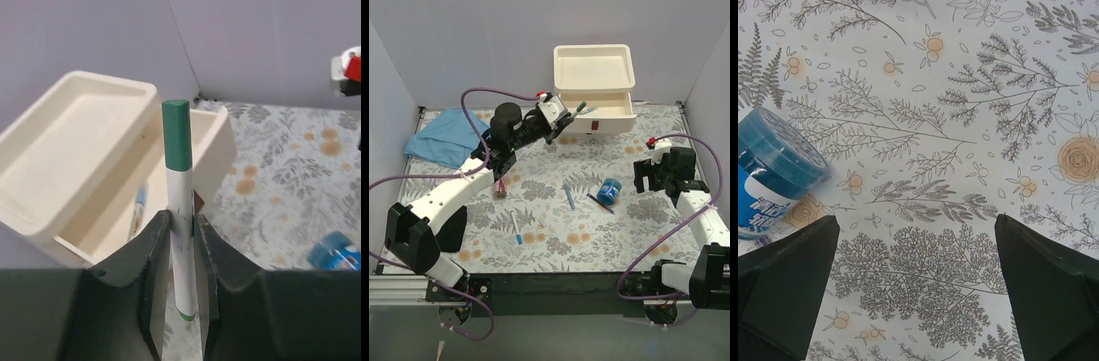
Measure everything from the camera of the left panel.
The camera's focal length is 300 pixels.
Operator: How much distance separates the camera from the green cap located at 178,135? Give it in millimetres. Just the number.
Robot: 124
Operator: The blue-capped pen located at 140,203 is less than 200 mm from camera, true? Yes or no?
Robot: No.
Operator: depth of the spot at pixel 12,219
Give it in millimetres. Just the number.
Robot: 344
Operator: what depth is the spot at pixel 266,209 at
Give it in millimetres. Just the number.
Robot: 533
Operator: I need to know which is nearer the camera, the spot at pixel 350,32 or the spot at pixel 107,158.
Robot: spot at pixel 107,158
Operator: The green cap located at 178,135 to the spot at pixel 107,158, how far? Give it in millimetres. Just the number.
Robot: 268
